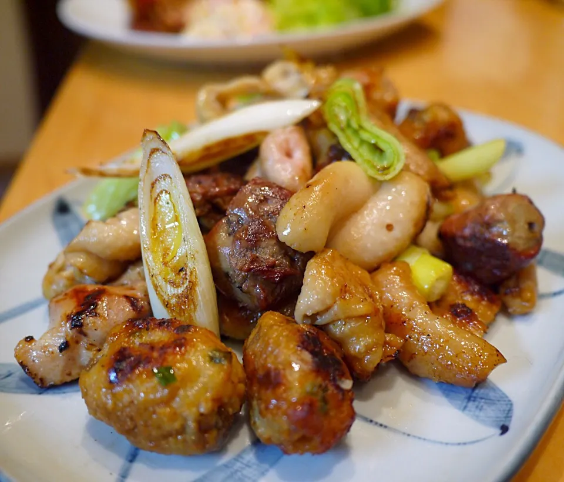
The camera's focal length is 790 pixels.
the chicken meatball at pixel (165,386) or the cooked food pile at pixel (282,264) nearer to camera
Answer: chicken meatball
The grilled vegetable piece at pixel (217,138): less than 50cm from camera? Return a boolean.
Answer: True
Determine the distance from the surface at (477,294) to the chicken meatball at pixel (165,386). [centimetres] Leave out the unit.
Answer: 9.3
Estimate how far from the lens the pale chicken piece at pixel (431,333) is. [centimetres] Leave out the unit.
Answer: 20.6
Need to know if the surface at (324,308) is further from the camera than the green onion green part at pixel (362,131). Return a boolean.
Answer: False
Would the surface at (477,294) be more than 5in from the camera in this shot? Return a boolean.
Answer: True
